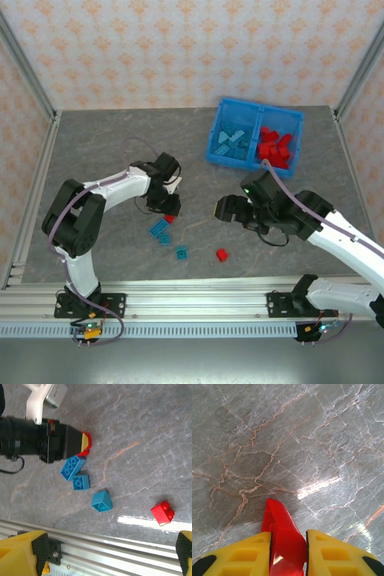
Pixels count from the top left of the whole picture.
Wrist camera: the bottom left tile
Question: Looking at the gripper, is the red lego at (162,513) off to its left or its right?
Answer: Aligning the TCP with the red lego at (162,513) requires a shift to the right.

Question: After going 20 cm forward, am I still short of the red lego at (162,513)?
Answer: No.

